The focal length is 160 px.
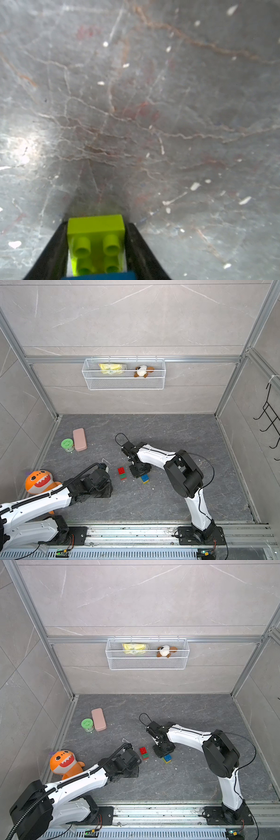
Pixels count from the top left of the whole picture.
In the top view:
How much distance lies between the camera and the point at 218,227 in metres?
0.120

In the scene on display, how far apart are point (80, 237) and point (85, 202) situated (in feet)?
0.055

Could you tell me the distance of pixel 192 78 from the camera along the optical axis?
0.075 m

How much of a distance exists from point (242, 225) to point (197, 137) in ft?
0.248

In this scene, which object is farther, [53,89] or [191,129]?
[191,129]

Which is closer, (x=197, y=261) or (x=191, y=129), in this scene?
(x=191, y=129)

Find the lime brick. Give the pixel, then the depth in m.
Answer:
(95,239), 0.083 m

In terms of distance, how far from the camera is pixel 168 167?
9.0 cm

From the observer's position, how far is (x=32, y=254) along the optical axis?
0.289 ft

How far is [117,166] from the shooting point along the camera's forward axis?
8.1cm

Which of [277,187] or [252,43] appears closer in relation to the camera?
[252,43]

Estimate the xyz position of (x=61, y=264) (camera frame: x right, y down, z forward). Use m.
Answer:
(-0.038, 0.057, 0.069)

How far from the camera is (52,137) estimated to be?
0.214 feet

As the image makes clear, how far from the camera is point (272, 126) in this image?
0.097m

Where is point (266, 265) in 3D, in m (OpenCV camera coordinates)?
(0.095, 0.092, 0.153)

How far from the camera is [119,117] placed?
7.1 cm

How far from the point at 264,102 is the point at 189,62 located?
0.140 feet

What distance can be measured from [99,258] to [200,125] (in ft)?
0.281
